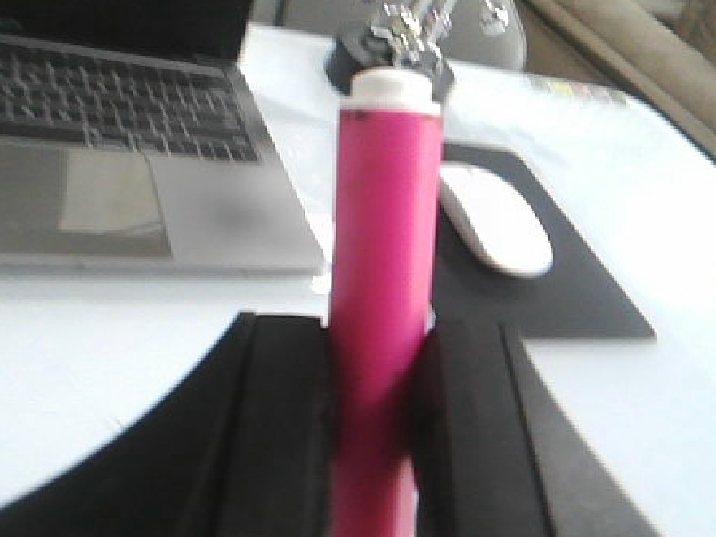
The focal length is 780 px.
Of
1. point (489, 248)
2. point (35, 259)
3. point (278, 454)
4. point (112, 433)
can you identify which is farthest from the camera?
point (489, 248)

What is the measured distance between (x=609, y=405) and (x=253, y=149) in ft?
0.84

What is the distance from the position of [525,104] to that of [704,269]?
22.8 centimetres

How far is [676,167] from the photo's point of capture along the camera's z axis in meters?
0.75

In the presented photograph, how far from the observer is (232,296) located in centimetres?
39.4

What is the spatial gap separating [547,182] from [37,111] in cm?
38.1

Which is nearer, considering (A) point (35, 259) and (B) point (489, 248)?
(A) point (35, 259)

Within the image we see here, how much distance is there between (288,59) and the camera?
2.021 ft

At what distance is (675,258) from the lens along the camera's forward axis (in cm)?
60.6

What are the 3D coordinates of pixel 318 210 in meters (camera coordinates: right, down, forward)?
(-0.024, -0.036, 0.476)

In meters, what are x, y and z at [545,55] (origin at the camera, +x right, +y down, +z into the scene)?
(0.363, -0.412, 1.483)

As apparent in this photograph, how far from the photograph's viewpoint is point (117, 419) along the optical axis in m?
0.32

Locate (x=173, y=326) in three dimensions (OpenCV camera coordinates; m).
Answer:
(-0.084, 0.026, 0.366)

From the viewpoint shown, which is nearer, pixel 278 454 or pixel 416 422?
pixel 278 454

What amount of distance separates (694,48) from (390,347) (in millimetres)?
1516

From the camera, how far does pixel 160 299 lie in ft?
1.23

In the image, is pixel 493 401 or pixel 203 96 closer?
pixel 493 401

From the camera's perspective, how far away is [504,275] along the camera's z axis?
1.622ft

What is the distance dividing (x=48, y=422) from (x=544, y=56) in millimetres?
1350

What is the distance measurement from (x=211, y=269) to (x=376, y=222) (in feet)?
0.98

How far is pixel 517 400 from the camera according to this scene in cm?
9.6

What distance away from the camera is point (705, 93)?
125.2cm

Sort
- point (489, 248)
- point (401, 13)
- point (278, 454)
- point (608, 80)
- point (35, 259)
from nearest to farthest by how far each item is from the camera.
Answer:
point (278, 454) → point (35, 259) → point (489, 248) → point (401, 13) → point (608, 80)
